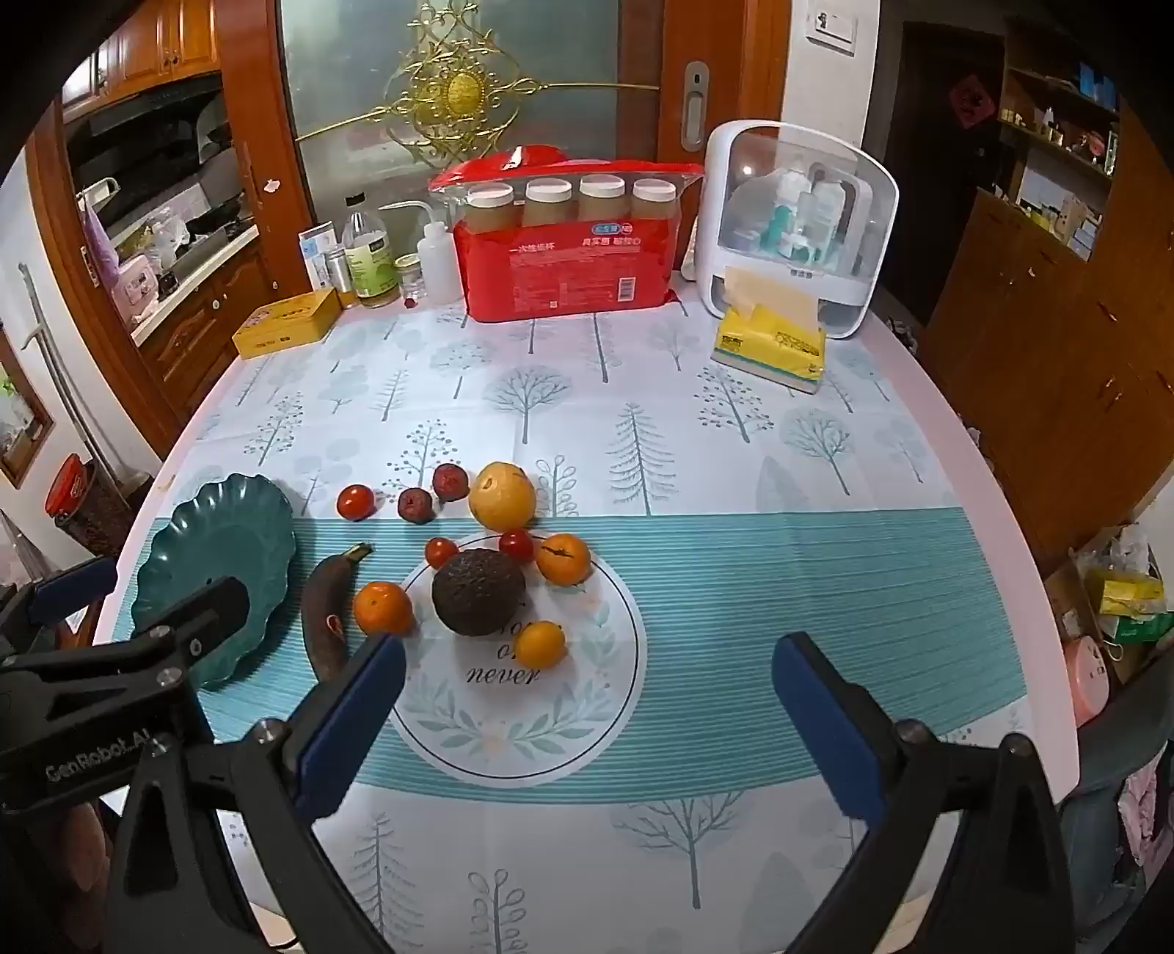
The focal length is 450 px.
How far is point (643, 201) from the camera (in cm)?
45.1
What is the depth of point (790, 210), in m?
0.49
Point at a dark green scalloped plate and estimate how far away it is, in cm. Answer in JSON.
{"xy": [238, 525], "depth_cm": 36.2}
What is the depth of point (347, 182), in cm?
53.0
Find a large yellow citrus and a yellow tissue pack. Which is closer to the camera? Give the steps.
Large yellow citrus: pixel (503, 492), depth ≈ 33.8 cm
Yellow tissue pack: pixel (772, 336), depth ≈ 46.2 cm
Depths: 33.8 < 46.2
Answer: large yellow citrus
